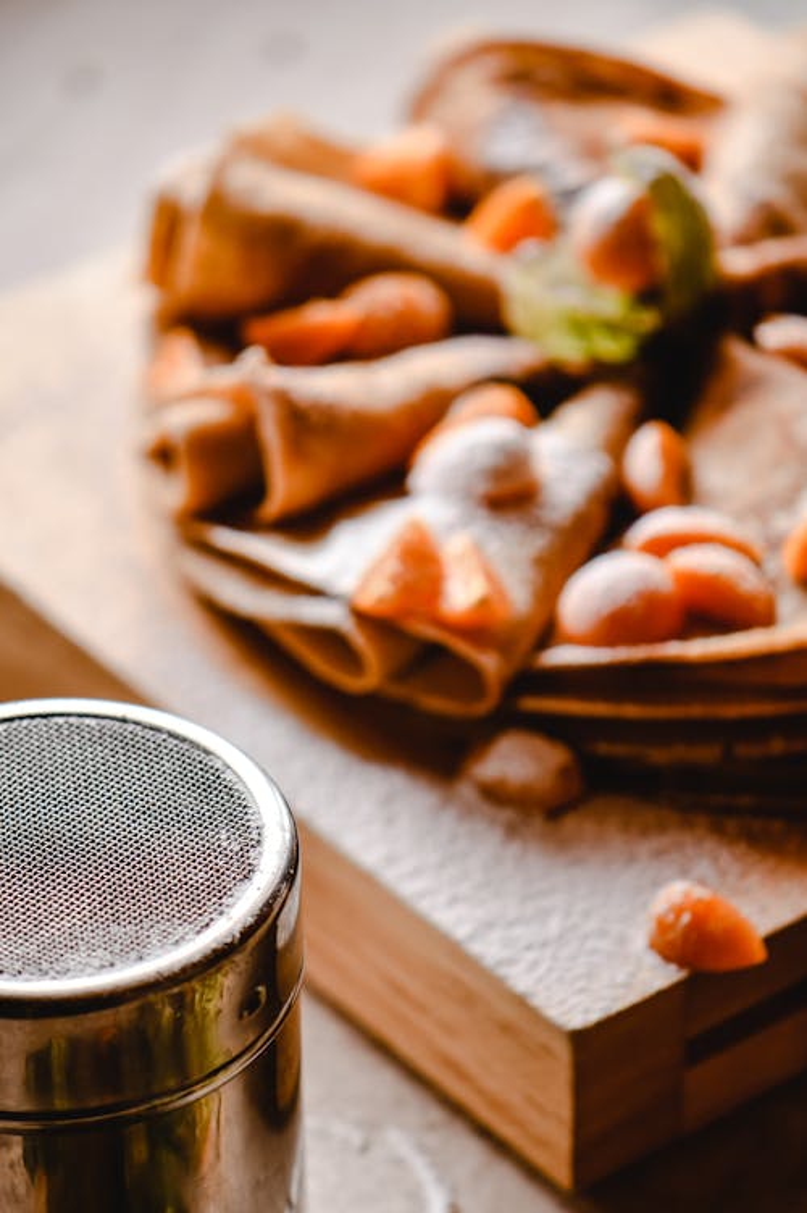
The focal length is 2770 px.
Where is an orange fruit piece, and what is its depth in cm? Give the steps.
Location: (686, 532)
Edges: (628, 528), (749, 535)
Apparent span = √((749 − 628)² + (535 − 528)²) = 121 px
True span ≈ 3.3 cm
Depth = focal length × true span / apparent span = 2770 × 3.3 / 121 = 75.5 cm
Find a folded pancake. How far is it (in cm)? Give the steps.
Location: (449, 511)
Edges: (262, 627), (617, 478)
Apparent span = √((617 − 262)² + (627 − 478)²) = 385 px
True span ≈ 10.8 cm
Depth = focal length × true span / apparent span = 2770 × 10.8 / 385 = 77.7 cm
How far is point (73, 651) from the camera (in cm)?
81.5
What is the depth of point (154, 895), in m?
0.580
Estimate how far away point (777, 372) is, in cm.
83.7
